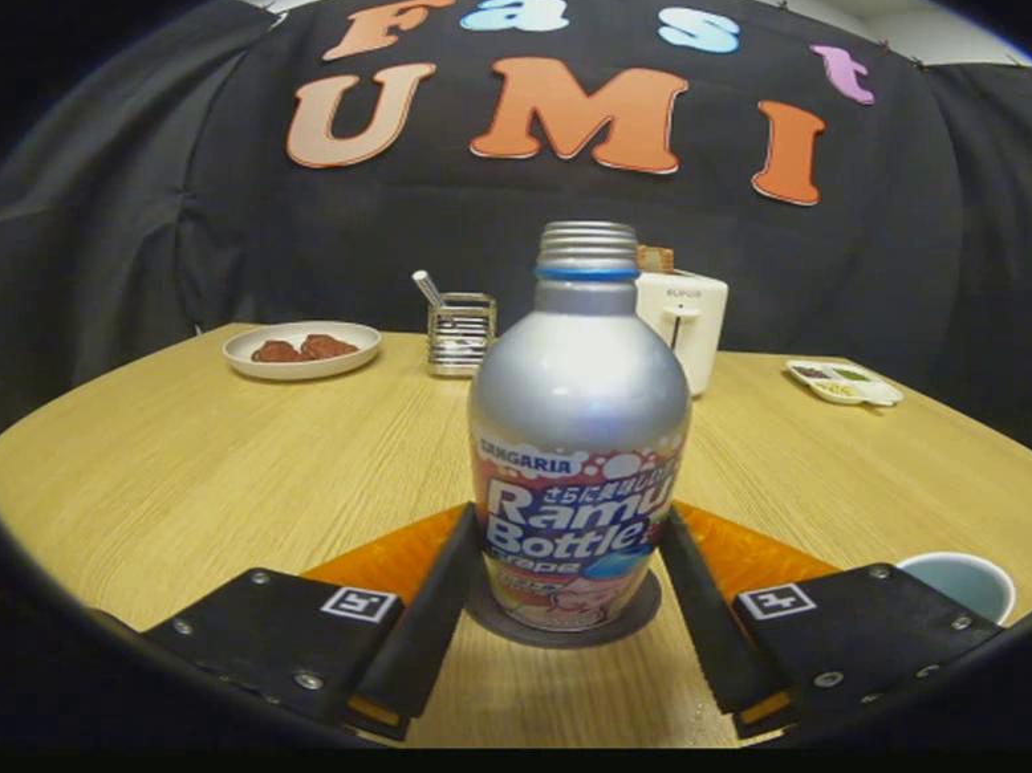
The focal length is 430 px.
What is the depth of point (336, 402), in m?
0.412
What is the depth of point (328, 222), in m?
0.800
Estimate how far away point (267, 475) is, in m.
0.272
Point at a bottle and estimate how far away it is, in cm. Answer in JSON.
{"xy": [579, 391], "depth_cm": 10.1}
